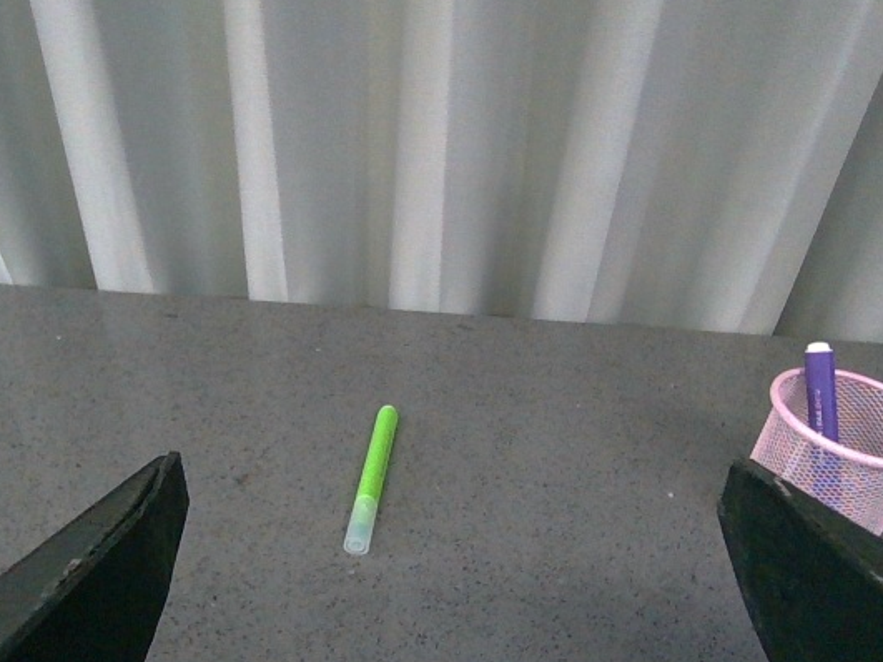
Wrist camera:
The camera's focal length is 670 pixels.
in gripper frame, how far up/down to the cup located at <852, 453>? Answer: Down by 16.3cm.
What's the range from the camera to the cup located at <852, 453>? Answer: 36.1cm.
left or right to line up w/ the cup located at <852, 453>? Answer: Right.
